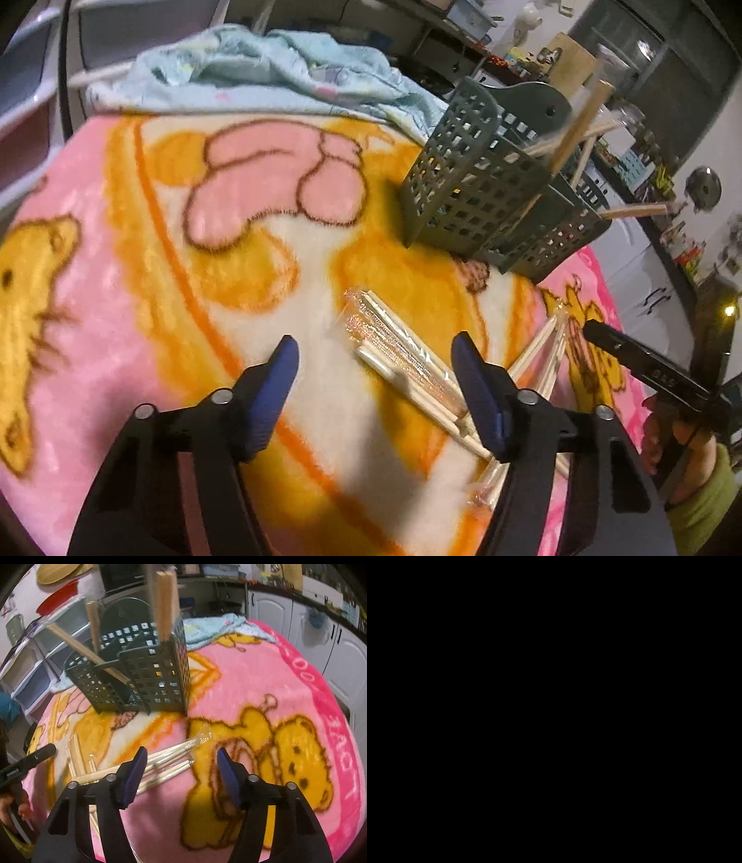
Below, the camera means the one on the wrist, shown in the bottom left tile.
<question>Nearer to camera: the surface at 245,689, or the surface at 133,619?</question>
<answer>the surface at 133,619</answer>
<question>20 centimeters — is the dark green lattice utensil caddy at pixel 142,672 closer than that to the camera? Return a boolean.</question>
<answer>true</answer>
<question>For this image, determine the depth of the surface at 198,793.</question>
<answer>13.2 centimeters</answer>
